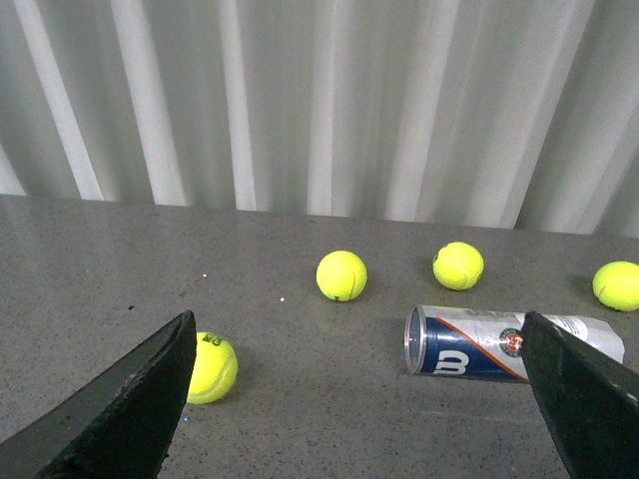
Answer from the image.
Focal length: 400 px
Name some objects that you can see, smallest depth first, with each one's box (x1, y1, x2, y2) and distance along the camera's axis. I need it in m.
yellow tennis ball: [187, 332, 239, 404], 0.366 m
tennis ball can: [404, 304, 625, 383], 0.388 m
yellow tennis ball: [317, 250, 367, 302], 0.505 m
yellow tennis ball: [593, 261, 639, 312], 0.532 m
yellow tennis ball: [433, 241, 484, 290], 0.540 m

